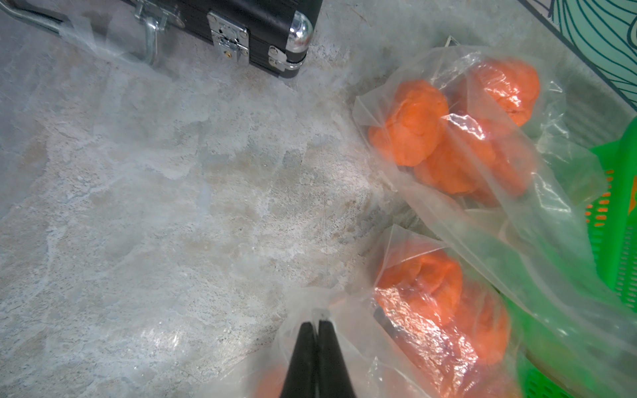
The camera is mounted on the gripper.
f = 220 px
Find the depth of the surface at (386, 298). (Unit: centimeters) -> The surface at (386, 298) sits about 18.6 cm away.
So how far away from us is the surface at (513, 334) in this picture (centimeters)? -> Somewhere near 20.4 cm.
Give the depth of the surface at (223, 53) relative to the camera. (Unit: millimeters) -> 169 mm.
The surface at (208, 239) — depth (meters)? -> It's roughly 0.190 m from the lens.
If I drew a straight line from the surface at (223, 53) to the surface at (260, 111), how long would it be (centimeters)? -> Roughly 4.7 cm in a straight line.
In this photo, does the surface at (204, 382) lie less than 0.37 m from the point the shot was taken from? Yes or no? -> yes
